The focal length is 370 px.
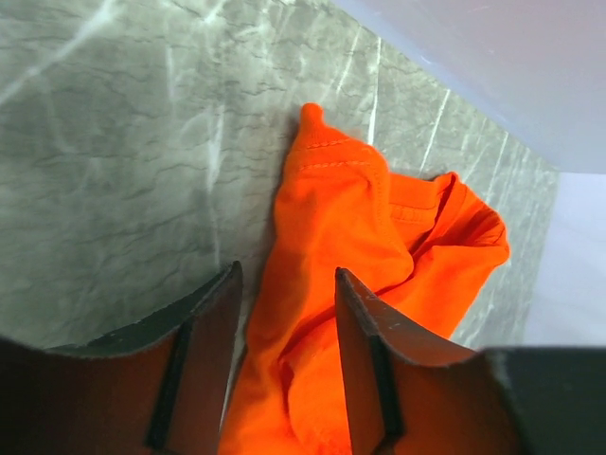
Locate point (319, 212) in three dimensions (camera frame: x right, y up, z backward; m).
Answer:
(0.008, 0.007, -0.156)

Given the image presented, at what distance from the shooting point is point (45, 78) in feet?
0.315

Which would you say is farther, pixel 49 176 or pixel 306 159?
pixel 306 159

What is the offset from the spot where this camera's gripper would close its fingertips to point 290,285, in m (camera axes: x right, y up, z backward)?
(0.001, -0.006, -0.012)

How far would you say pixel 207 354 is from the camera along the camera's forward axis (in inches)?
3.86

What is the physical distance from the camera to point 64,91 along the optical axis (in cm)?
9.9

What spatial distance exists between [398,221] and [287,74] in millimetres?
119

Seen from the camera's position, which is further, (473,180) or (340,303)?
(473,180)

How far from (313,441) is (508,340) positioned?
484mm

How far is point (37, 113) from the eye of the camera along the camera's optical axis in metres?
0.096

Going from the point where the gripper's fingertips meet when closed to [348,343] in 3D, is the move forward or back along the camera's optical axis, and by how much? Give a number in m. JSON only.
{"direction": "back", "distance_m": 0.050}

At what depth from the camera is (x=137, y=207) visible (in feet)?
0.393

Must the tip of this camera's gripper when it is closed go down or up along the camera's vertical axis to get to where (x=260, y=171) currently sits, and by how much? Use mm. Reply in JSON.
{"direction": "up", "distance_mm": 42}

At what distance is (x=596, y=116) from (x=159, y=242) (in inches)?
13.69

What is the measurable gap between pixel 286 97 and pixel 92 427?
0.135m

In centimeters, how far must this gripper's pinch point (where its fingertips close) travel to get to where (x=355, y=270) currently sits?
5.3

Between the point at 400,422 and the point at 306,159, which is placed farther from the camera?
the point at 306,159

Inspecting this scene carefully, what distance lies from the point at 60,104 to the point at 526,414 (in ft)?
0.391

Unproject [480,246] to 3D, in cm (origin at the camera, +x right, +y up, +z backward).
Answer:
(12.3, -1.2, -25.3)

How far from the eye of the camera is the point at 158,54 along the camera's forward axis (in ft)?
0.378

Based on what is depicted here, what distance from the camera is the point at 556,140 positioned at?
1.285 ft

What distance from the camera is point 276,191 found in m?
0.161

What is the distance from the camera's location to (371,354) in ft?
0.226

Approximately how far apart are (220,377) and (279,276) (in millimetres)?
57

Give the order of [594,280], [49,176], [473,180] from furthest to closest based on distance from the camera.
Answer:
1. [594,280]
2. [473,180]
3. [49,176]

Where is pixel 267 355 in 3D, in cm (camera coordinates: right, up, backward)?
(-1.5, -5.5, -16.2)

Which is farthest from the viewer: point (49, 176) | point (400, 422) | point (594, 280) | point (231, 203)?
point (594, 280)
